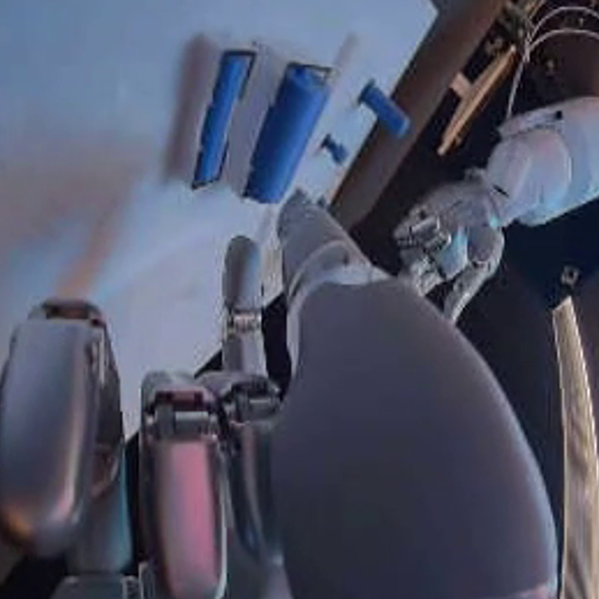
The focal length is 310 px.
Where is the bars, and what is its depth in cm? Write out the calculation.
Pixel: (287, 132)
Opposite edges: (258, 199), (314, 67)
Size in the image = √((314 - 258)² + (199 - 67)²) = 143 px
Physical size ≈ 6.5 cm
Distance from the camera = focal length × physical size / size in the image = 310 × 6.5 / 143 = 14.1 cm
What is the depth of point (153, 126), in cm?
10.9
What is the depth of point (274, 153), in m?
0.149
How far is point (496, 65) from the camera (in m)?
1.062
